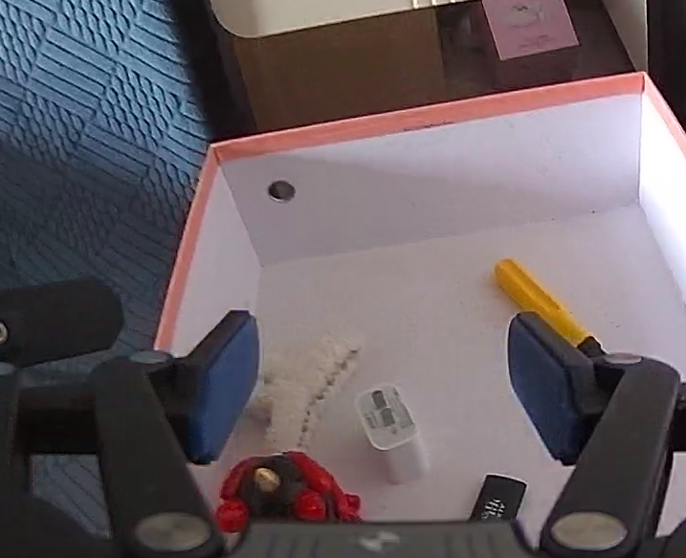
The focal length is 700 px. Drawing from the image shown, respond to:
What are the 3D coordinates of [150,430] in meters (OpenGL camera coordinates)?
(-0.022, -0.018, -0.079)

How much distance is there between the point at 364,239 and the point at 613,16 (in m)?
1.006

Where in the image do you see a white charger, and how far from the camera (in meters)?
[391, 423], 0.388 meters

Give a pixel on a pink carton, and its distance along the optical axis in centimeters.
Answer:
(530, 26), 123.9 centimeters

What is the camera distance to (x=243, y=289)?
1.695 ft

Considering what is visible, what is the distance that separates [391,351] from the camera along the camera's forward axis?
47.8 cm

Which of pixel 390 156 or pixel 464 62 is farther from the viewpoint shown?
pixel 464 62

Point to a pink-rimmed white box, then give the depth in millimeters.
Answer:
[684, 244], 417 millimeters

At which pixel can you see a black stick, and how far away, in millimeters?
[501, 500], 376 millimeters

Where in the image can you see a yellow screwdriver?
[540, 299]

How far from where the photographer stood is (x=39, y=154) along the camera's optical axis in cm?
54.5

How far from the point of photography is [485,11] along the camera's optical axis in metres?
1.254

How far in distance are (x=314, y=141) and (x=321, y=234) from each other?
8.4cm

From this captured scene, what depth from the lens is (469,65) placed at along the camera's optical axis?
1.311 metres

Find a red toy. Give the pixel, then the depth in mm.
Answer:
(291,490), 329 mm

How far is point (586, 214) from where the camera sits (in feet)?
1.702

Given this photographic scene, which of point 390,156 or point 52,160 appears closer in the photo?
point 390,156

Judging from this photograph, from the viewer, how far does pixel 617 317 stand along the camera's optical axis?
1.480ft

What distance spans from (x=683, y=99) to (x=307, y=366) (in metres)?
0.324

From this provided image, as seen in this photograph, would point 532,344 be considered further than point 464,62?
No

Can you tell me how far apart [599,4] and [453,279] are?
1093 millimetres

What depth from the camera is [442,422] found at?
43.3cm

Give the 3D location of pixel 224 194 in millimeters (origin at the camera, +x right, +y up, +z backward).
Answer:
(-85, 59, -500)
